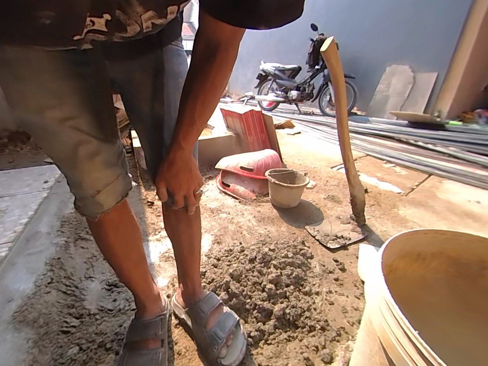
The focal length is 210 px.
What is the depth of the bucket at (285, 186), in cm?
115.1
